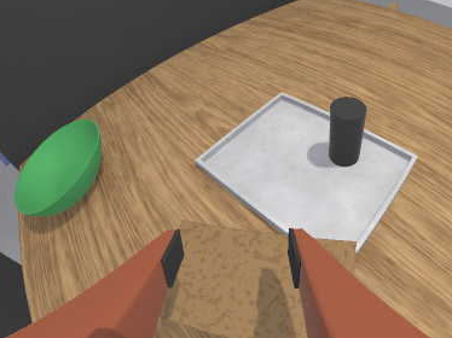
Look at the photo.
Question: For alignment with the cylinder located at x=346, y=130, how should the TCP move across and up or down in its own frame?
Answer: 96 mm right and 24 mm up.

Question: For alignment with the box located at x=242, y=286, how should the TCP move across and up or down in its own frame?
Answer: 2 mm right and 38 mm down.

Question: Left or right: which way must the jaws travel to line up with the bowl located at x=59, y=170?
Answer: Left.

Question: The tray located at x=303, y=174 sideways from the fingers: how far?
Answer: 63 mm right.

